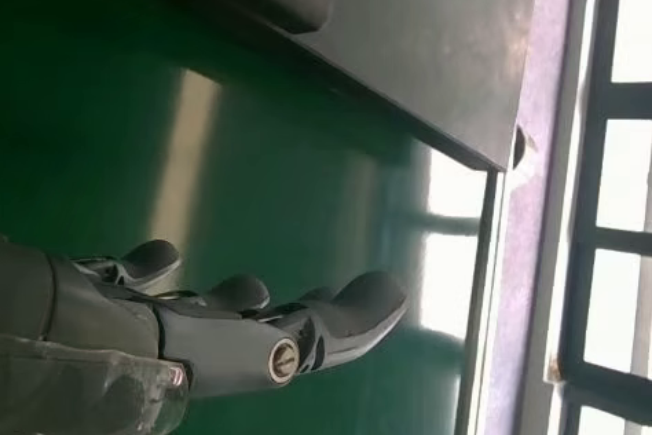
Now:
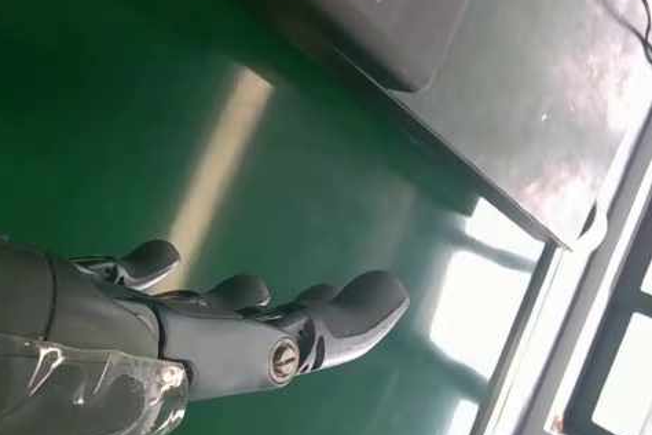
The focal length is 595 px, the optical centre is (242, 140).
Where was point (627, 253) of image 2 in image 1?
[578, 196]
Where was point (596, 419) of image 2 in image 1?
[588, 359]
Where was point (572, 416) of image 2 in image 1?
[566, 361]
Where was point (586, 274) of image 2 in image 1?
[544, 223]
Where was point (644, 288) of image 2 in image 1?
[599, 223]
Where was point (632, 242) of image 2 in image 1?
[579, 185]
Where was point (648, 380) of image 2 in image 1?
[626, 309]
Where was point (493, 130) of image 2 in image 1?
[403, 65]
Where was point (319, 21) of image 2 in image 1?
out of view
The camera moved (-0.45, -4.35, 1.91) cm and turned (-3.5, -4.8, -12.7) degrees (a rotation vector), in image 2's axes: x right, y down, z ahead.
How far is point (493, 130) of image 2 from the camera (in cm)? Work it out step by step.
Same point in image 1: (403, 65)
Lens distortion: small
With the camera's turn undone = (403, 65) rotated by (3.5, 4.8, 12.7) degrees = (476, 70)
Disparity in y = 70 − 130 = -60 px
Pixels from centre = 70 − 140 = -70 px
Depth = (focal length × move down − pixels from centre × move ahead) ÷ disparity = (595 × (-4.35) − (-70) × 1.91) ÷ (-60) = (-2588.25 − (-133.7)) ÷ (-60) = -2454.55 ÷ (-60) = 40.9 cm
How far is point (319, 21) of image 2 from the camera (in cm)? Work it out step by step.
Same point in image 1: out of view, so can't triangulate
Estimated depth ≈ 26.4 cm
